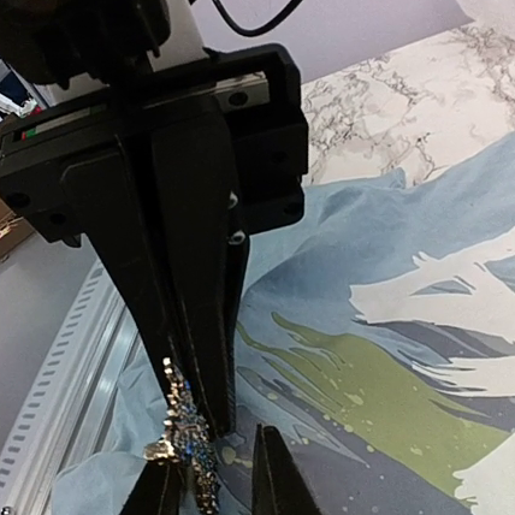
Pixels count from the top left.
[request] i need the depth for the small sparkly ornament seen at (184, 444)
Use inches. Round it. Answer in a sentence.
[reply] The distance from the camera to the small sparkly ornament seen at (184, 444) is 3 inches.
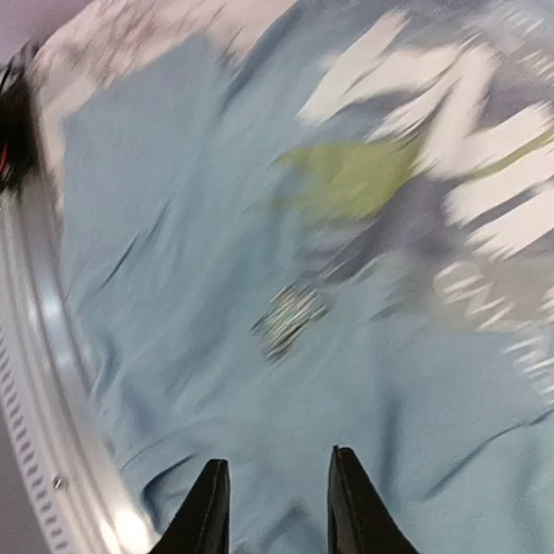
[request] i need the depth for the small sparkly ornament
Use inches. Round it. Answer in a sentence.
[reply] The distance from the camera to the small sparkly ornament is 8 inches.
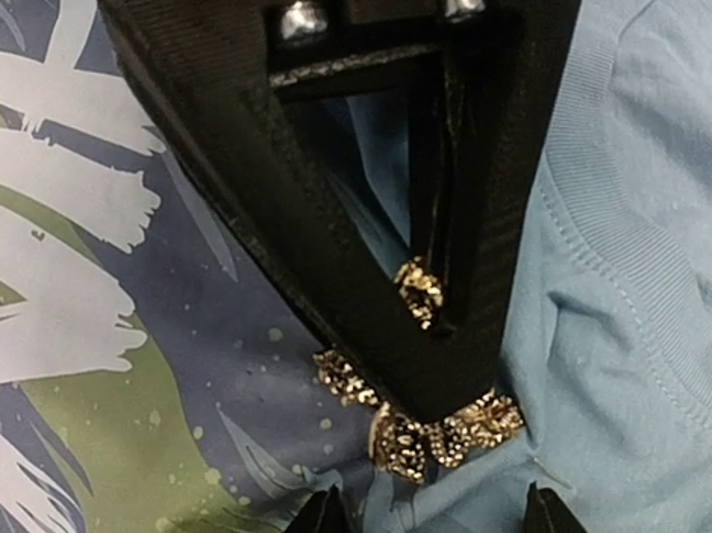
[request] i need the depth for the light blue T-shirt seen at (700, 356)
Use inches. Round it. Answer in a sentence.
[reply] The distance from the camera to the light blue T-shirt seen at (700, 356) is 4 inches.
